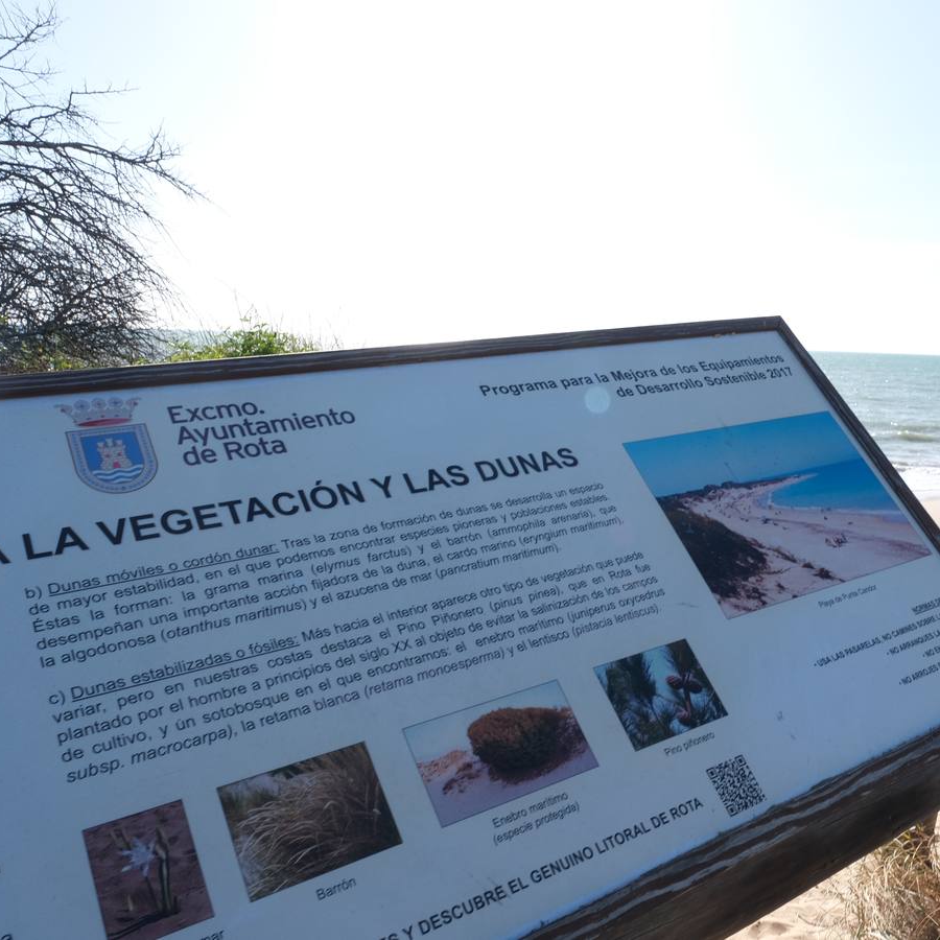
Now determine: the castle emblem at (110, 446) or point (367, 365), which is farther from the camera? Answer: point (367, 365)
Is the photo of beach on sign at (776, 508) more distant from the camera than 300 cm? Answer yes or no. Answer: no
How far back from the lens is point (271, 540) (cm)? Answer: 107.0 cm
At what distance from the camera does point (378, 392) appear (cm)? Answer: 121.2 cm
how far away is point (656, 774) from the camera in this shot
Report lengths in cm. Answer: 109.1 cm
Please give distance of the photo of beach on sign at (776, 508) from the castle emblem at (110, 446). Report lengths in cm. Answer: 67.3 cm
